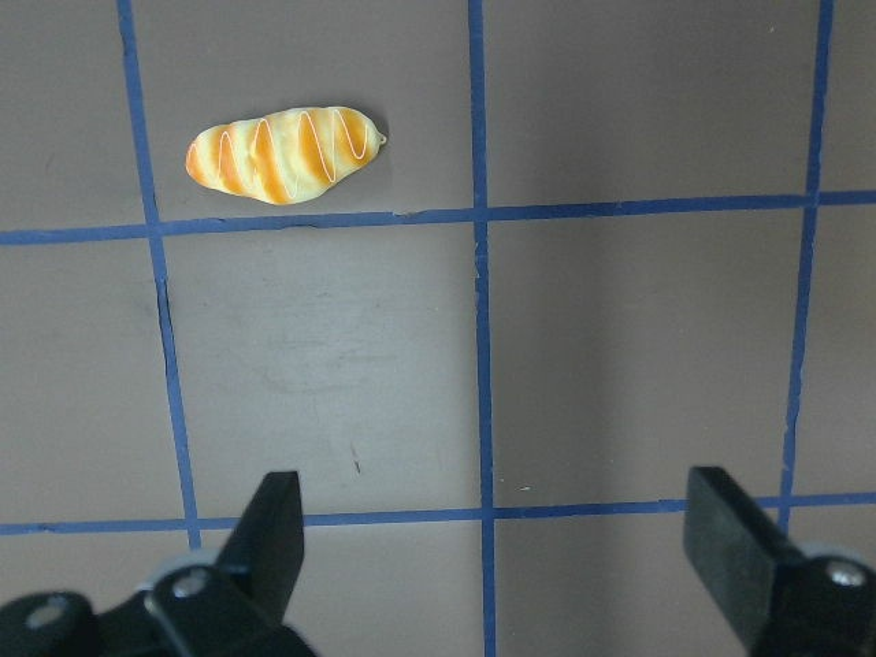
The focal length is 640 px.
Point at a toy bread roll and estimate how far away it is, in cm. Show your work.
Position in the image: (284, 152)
Endpoints: (193, 179), (384, 135)
Size in pixels = √((384 - 193)² + (179 - 135)²) = 196 px
True size ≈ 13.5 cm
Depth = focal length × true size / size in pixels = 640 × 13.5 / 196 = 44.1 cm
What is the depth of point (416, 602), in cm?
54.1
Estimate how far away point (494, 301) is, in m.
0.482
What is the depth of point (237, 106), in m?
0.450
